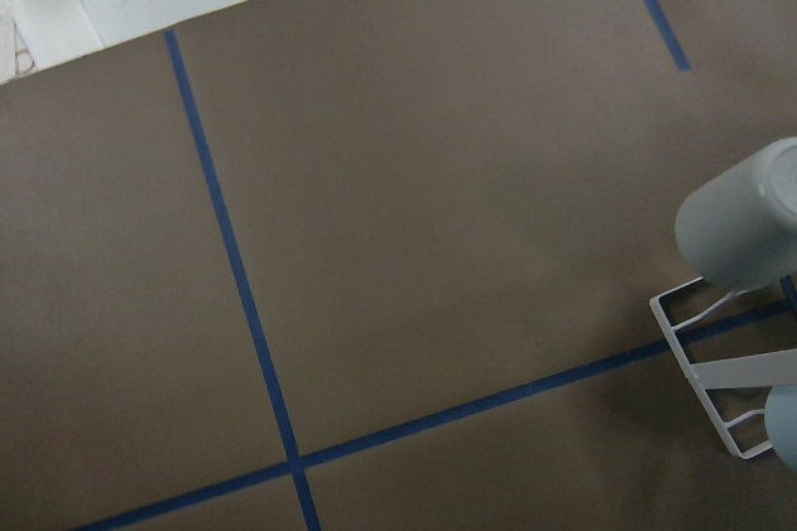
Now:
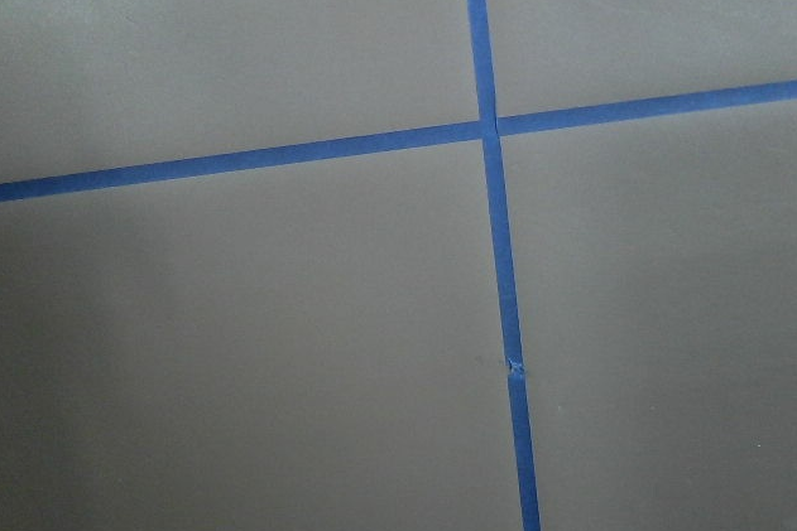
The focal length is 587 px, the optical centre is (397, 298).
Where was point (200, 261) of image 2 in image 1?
out of view
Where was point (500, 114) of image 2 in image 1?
[301, 453]
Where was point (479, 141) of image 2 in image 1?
[290, 476]
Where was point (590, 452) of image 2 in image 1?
out of view
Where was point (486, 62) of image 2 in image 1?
[285, 420]
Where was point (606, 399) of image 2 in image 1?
out of view
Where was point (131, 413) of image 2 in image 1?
out of view
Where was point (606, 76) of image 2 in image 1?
[367, 414]
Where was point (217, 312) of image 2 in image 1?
out of view
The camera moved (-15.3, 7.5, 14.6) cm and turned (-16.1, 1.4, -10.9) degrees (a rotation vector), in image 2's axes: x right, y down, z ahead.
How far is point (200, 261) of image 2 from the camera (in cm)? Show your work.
In image 1: out of view, so can't triangulate
Depth by eye ≈ 33.4 cm
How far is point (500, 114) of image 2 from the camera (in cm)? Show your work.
In image 1: (301, 453)
Lens distortion: small
With the camera's turn undone = (301, 453) rotated by (16.1, -1.4, 10.9) degrees = (278, 264)
Parallax in x = 278 - 500 = -222 px
Pixels from centre = 278 - 397 = -119 px
Depth = (focal length × move right - pixels from centre × move ahead) / parallax = (587 × (-15.3) - (-119) × 14.6) / (-222) = (-8981.1 - (-1737.4)) / (-222) = -7243.7 / (-222) = 32.6 cm
